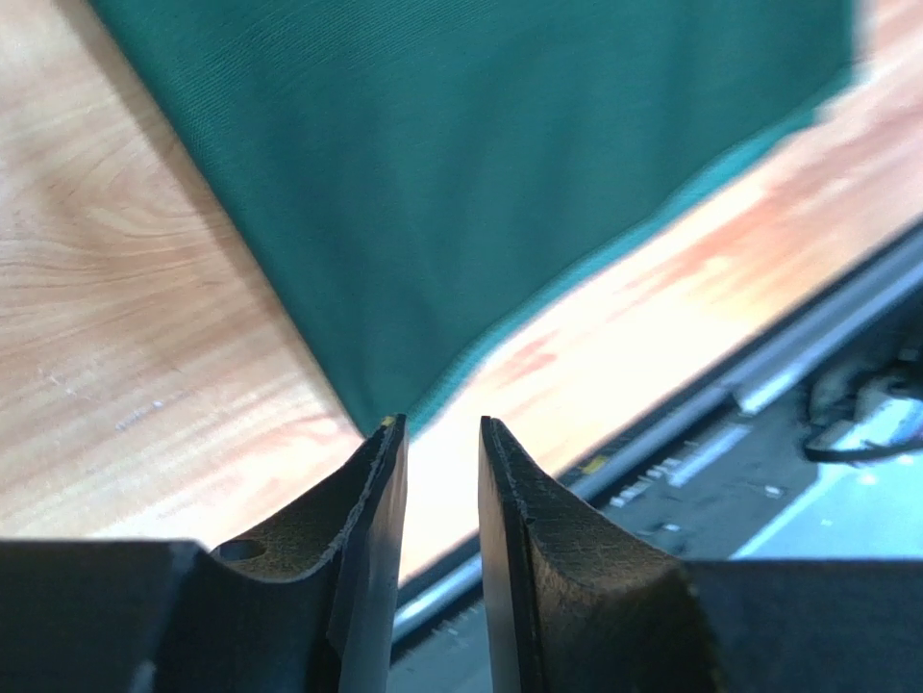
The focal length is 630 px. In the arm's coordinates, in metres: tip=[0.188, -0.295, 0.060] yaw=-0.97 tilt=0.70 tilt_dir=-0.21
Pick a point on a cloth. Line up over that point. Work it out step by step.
Cloth: at (451, 147)
Going straight down, the gripper lands at: (358, 357)
Gap right in the picture ≈ 0.030 m
Gap up in the picture ≈ 0.060 m
Picture right, in the arm's axes = (cos(yaw), sin(yaw)) = (cos(-0.97), sin(-0.97)) = (0.565, -0.825)
Picture up, in the arm's axes = (-sin(yaw), cos(yaw)) = (0.825, 0.565)
Move = gap right × picture right + gap up × picture up = 0.030 × (0.565, -0.825) + 0.060 × (0.825, 0.565) = (0.066, 0.009) m
Goal = tip + move = (0.188, -0.295) + (0.066, 0.009) = (0.254, -0.286) m
Distance to move = √(0.066² + 0.009²) = 0.067 m
Lined up before moving (within 0.02 m)? 0.067 ≥ 0.02, so no
